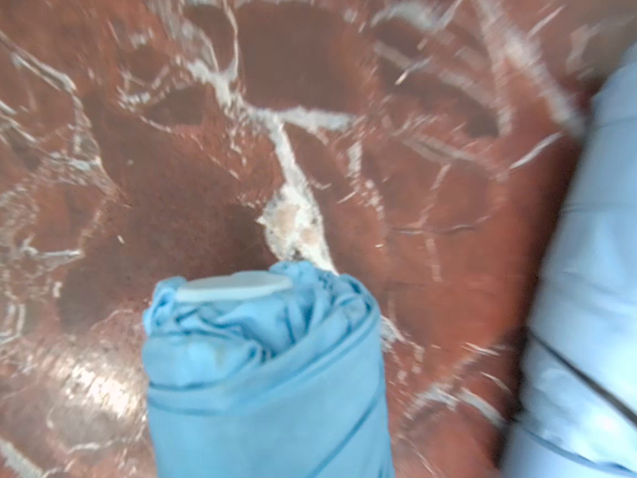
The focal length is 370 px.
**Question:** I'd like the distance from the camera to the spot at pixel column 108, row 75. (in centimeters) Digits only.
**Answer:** 11.5

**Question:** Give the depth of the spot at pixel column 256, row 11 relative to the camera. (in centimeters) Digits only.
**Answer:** 12.7

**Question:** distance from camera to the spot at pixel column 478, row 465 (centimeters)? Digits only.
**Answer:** 14.6

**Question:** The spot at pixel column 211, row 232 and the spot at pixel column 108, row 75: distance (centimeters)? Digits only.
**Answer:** 5.7

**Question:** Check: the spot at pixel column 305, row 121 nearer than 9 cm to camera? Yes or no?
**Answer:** no

